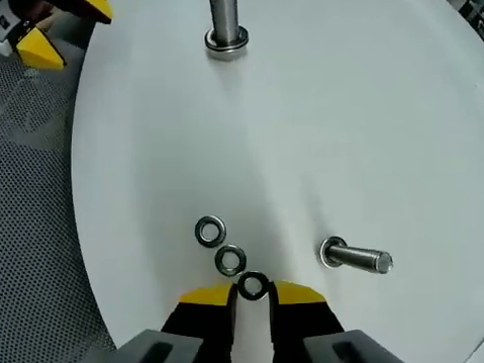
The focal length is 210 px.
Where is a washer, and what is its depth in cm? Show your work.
Position in the image: (206, 220)
Endpoints: (210, 215), (210, 247)
Size in the image = 247 - 215 = 32 px
True size: about 2.0 cm
Distance = focal length * true size / size in the image = 210 * 2.0 / 32 = 13.1 cm
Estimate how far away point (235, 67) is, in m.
0.156
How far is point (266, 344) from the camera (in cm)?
11.4
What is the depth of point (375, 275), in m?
0.121
